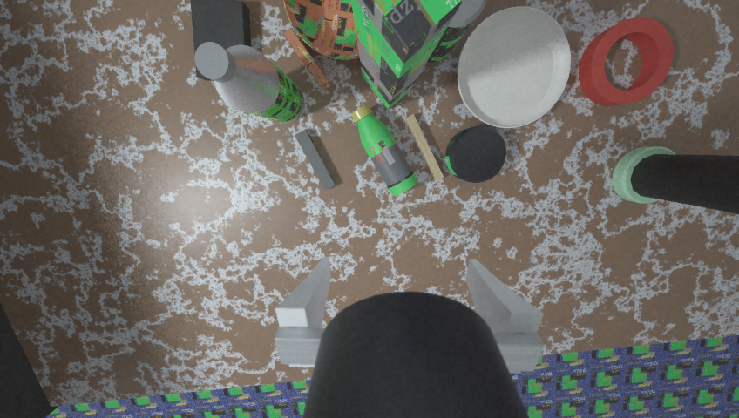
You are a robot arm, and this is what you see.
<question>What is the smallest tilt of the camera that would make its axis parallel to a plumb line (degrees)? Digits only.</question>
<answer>12</answer>
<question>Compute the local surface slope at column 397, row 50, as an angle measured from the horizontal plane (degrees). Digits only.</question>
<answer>90</answer>
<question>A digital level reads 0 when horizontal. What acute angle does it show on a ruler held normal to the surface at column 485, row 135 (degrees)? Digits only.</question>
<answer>90</answer>
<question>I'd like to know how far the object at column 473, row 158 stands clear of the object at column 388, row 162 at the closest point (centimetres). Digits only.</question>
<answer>5</answer>
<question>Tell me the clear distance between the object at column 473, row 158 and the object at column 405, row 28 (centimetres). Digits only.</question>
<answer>10</answer>
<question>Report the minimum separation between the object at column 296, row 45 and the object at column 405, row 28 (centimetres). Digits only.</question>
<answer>5</answer>
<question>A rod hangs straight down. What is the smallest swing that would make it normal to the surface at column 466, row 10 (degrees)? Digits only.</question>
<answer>0</answer>
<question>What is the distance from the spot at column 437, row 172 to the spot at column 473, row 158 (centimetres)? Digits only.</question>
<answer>6</answer>
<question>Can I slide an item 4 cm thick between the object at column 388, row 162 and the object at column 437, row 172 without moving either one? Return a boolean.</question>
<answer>false</answer>
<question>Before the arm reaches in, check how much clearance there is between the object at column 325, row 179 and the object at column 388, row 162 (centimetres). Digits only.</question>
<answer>7</answer>
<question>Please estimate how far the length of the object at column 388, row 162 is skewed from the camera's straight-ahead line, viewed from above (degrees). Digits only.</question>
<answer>35</answer>
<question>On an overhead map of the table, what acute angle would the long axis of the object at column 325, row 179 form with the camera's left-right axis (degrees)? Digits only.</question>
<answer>63</answer>
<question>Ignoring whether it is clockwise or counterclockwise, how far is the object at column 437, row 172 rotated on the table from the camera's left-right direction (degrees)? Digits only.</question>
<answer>62</answer>
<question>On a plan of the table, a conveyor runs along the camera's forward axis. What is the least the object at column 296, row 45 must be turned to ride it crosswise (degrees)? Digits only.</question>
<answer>53</answer>
